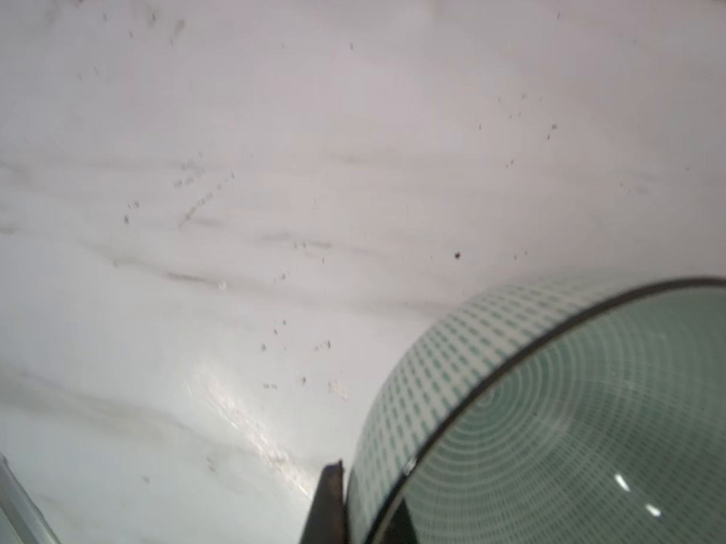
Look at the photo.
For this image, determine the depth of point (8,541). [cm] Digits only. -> 24.3
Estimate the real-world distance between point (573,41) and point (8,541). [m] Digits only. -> 0.443
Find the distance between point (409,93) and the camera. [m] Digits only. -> 0.245
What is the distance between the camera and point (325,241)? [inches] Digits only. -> 9.4
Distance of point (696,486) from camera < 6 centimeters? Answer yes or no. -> No
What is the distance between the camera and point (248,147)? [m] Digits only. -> 0.258
